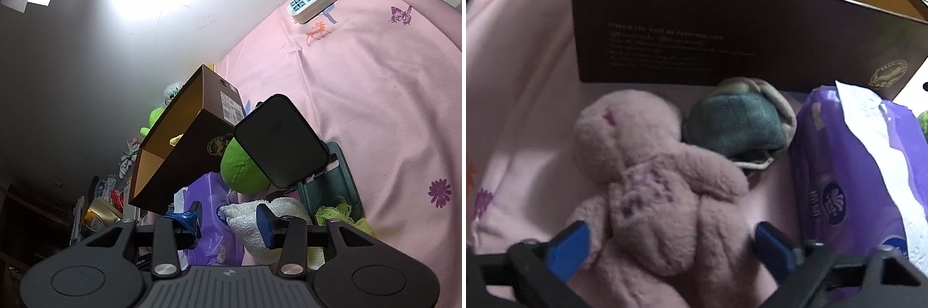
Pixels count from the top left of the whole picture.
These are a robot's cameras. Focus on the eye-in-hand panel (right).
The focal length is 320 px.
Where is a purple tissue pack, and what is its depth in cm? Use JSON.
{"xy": [863, 173], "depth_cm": 15.1}
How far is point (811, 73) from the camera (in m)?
0.24
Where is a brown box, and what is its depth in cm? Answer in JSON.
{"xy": [709, 36], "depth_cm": 20.2}
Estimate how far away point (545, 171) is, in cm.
20.1
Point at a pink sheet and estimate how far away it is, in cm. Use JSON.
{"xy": [503, 44], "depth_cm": 27.2}
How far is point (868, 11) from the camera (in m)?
0.18
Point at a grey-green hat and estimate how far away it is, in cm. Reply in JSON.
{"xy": [741, 127], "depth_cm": 18.2}
